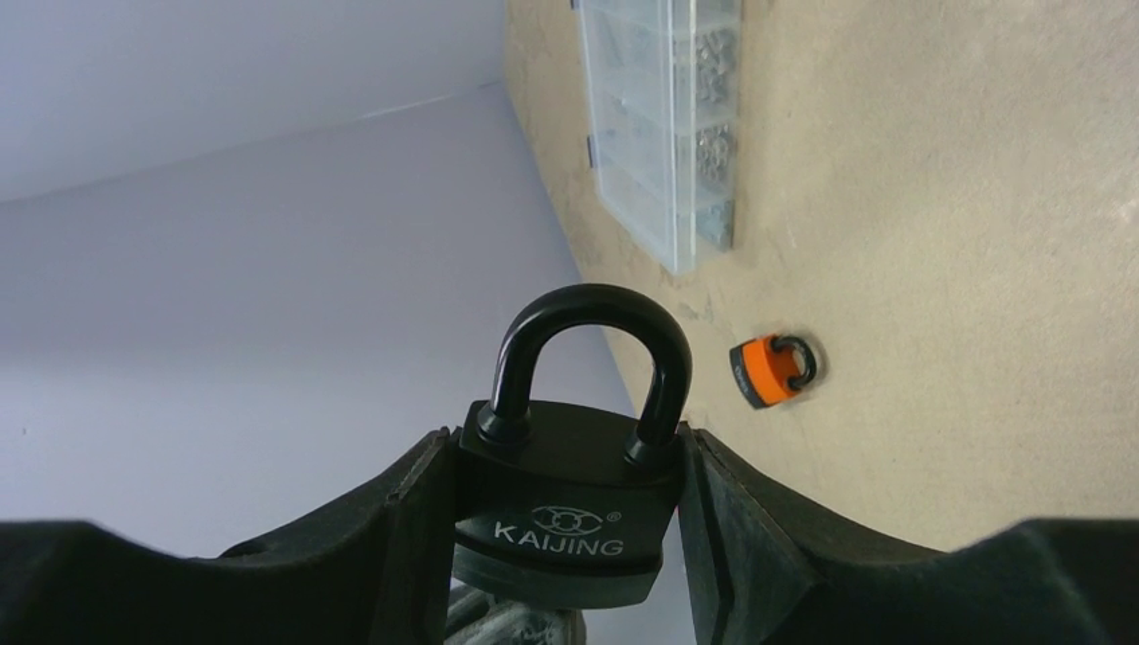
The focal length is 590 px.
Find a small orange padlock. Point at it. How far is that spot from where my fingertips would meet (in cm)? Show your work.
Where the fingertips would meet: at (572, 433), depth ≈ 14.8 cm
Small orange padlock: at (768, 375), depth ≈ 36.5 cm
Ahead = object depth - fingertip depth = 36.5 - 14.8 = 21.7 cm
Right of the fingertips ≈ 12.0 cm
Down from the fingertips ≈ 0.2 cm
Total distance = √(ahead² + right² + down²) = √(21.7² + 12.0² + 0.2²) = 24.8 cm
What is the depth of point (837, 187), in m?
0.283
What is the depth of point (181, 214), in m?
0.757
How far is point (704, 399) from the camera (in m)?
0.534
